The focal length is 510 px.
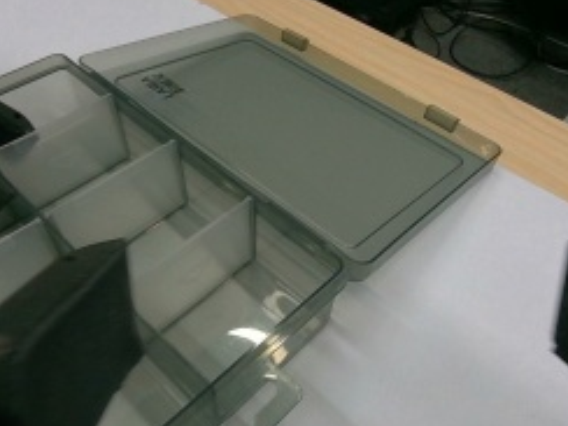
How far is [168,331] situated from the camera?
20.7cm

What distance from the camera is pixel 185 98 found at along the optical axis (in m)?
0.29

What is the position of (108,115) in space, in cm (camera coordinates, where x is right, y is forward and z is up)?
(-8.5, 25.0, 4.7)

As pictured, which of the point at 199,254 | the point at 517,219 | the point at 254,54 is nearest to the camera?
the point at 199,254

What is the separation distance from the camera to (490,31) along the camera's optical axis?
1626 mm

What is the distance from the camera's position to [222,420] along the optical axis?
0.500 ft

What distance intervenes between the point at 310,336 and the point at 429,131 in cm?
14.5

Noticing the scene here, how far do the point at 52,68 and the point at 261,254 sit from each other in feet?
0.49

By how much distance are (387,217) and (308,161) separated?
56mm

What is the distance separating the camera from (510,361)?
202 millimetres

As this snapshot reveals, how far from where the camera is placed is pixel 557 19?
5.414 ft

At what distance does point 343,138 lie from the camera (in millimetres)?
285

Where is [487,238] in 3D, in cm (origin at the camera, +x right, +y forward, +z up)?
(10.0, 24.5, -1.3)

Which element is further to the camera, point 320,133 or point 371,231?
point 320,133

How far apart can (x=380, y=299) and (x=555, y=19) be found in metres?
1.80

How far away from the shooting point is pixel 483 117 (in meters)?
0.34

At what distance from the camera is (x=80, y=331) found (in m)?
0.07

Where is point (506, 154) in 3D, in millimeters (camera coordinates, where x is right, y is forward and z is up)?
(143, 321, 37)

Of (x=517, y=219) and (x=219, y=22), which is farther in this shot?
(x=219, y=22)

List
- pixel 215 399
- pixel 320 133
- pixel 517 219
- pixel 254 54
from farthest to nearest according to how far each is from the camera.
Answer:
pixel 254 54, pixel 320 133, pixel 517 219, pixel 215 399

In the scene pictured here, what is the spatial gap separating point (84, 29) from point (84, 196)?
0.21 m

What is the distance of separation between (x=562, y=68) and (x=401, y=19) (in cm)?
50.7

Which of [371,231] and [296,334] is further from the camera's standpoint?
[371,231]
